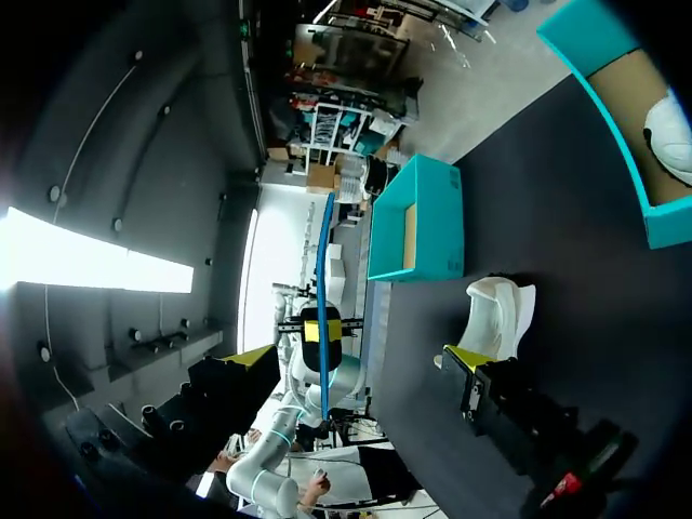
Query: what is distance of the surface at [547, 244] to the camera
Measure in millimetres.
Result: 281 millimetres.
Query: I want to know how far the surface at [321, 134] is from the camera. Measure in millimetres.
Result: Approximately 3347 millimetres.
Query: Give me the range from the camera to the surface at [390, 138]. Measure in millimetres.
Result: About 3264 millimetres.
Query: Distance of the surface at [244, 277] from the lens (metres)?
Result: I'd estimate 4.451 metres.
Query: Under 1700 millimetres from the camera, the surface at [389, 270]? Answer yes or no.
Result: yes
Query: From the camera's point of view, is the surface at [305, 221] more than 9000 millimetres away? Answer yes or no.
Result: no
